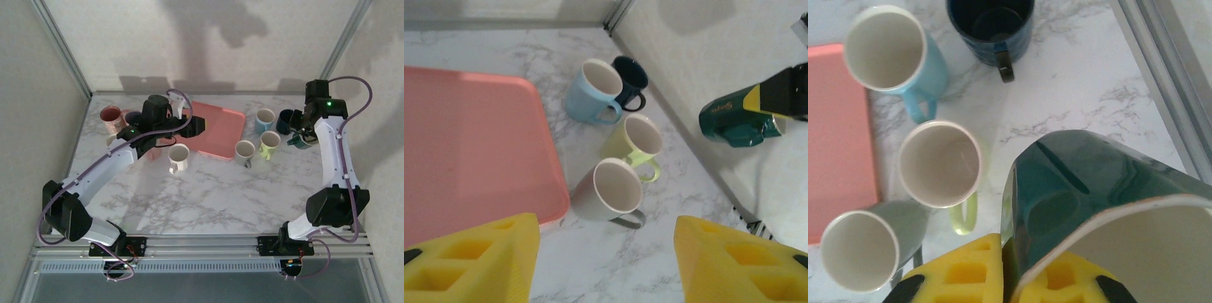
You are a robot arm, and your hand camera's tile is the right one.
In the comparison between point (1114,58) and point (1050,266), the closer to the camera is point (1050,266).
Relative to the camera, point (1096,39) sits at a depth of 322mm.
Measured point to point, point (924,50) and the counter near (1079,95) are 196mm apart.
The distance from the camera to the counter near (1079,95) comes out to 324mm.
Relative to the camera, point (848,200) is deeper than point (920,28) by 112mm.
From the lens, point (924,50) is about 231mm away.
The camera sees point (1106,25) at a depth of 321mm.
